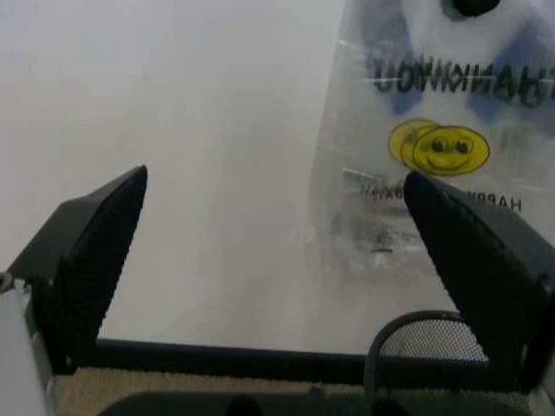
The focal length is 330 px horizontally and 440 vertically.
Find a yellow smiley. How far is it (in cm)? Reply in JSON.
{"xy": [447, 150], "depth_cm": 50.1}
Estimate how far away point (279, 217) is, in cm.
54.0
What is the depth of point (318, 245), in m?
0.552
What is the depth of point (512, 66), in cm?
46.4
